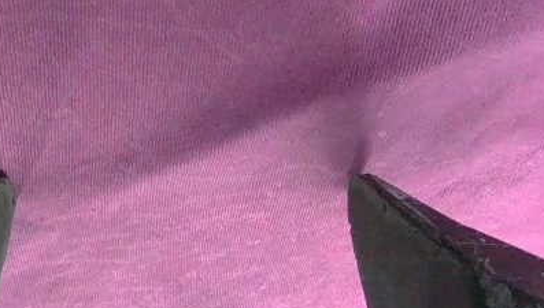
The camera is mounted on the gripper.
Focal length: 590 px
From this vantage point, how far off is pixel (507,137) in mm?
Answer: 151 millimetres.
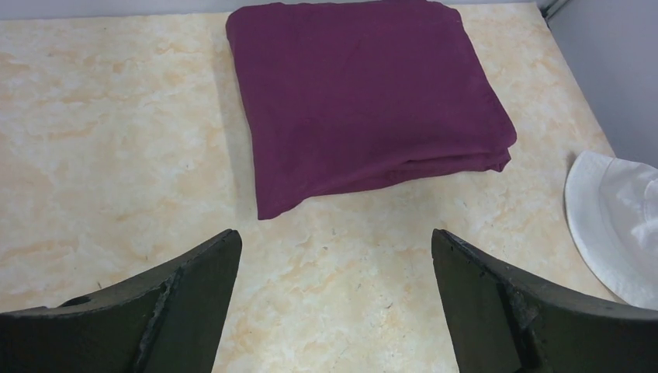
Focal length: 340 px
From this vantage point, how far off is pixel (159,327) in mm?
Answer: 79 millimetres.
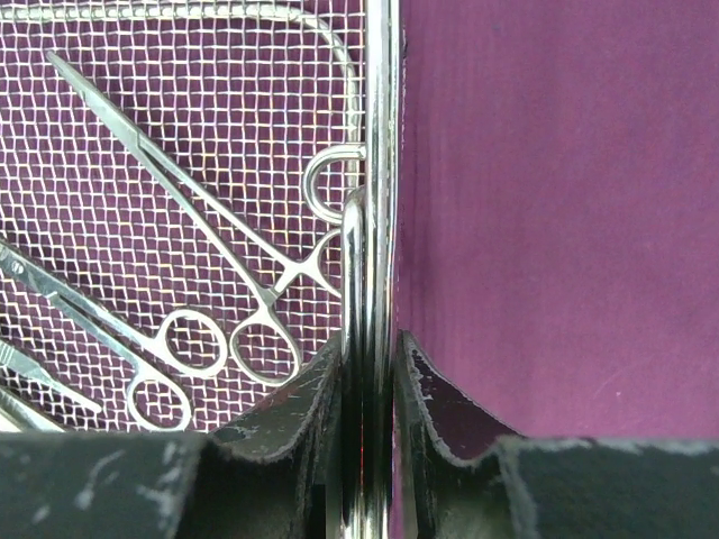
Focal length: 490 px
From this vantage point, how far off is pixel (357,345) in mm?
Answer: 120 millimetres.
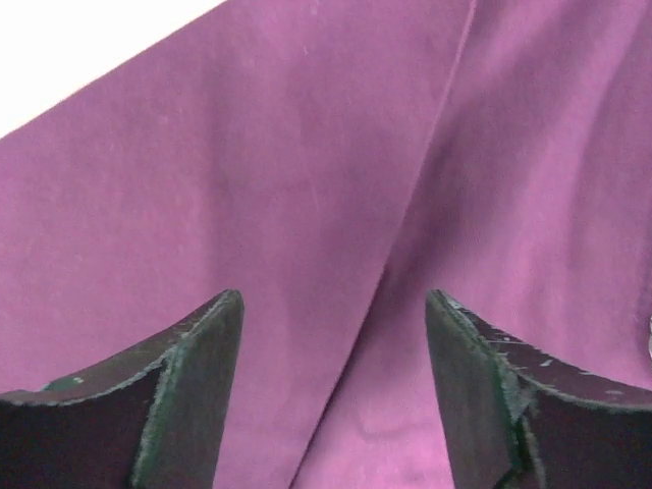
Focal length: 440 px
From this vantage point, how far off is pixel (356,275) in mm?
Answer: 188 millimetres.
